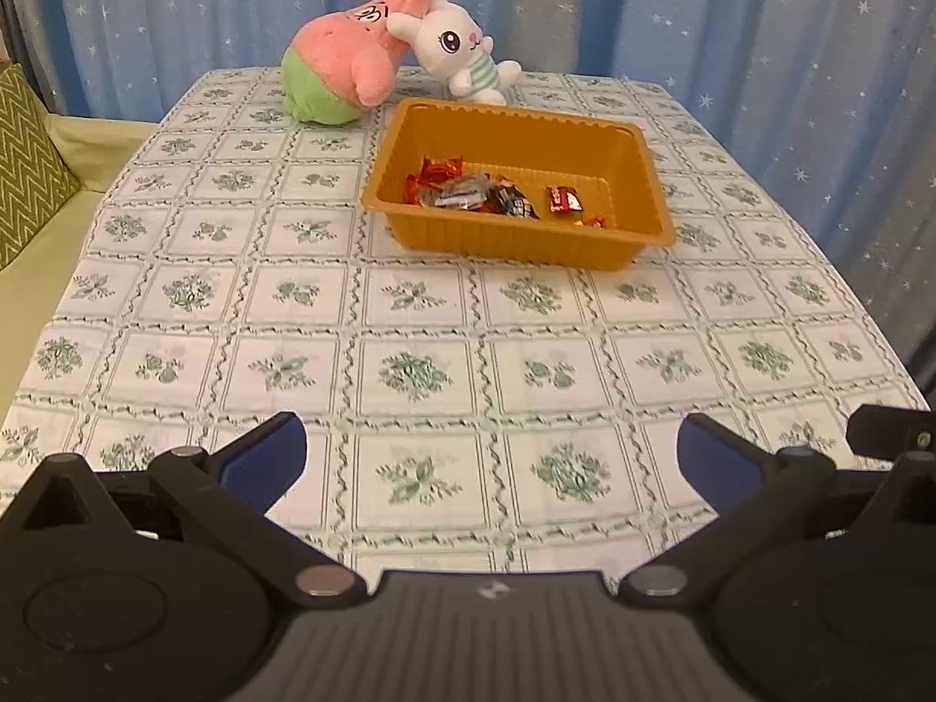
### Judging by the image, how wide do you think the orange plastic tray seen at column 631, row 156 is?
approximately 10.7 inches

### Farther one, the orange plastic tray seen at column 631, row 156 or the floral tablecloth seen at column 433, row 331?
the orange plastic tray

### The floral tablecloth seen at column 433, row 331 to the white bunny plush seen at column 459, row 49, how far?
approximately 15.9 inches

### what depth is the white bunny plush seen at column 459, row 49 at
approximately 26.7 inches

